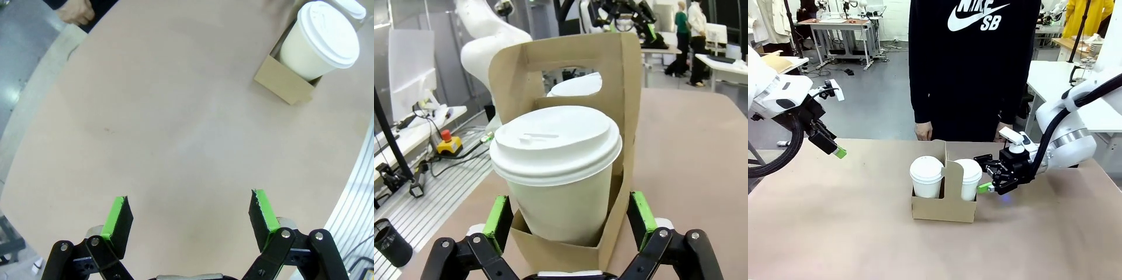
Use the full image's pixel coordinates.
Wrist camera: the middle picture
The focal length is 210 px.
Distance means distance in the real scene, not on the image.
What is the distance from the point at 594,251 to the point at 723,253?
185 mm

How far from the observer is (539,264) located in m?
0.186

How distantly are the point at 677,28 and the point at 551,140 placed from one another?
4.759 metres

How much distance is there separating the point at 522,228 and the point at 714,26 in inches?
199.88

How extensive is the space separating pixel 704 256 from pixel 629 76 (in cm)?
14.6

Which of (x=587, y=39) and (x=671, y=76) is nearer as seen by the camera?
(x=587, y=39)

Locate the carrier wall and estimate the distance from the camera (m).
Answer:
(567, 253), 0.155 m

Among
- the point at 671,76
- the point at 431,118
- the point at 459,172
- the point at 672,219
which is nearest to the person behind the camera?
the point at 672,219

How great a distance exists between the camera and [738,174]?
0.282 meters

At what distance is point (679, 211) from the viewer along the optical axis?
25.6cm

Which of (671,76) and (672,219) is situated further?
(671,76)

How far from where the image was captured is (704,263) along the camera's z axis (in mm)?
64

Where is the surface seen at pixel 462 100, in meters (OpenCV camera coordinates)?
(-1.791, -0.811, 3.550)

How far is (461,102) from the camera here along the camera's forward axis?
3.525m

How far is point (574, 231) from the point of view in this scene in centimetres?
14.5

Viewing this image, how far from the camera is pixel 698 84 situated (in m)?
3.255

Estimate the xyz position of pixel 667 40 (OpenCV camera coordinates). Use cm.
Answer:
(288.8, -285.1, 482.1)

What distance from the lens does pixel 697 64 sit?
309.6 cm

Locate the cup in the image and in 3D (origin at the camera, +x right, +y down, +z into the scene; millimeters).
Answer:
(558, 176), at (-1, 16, 109)
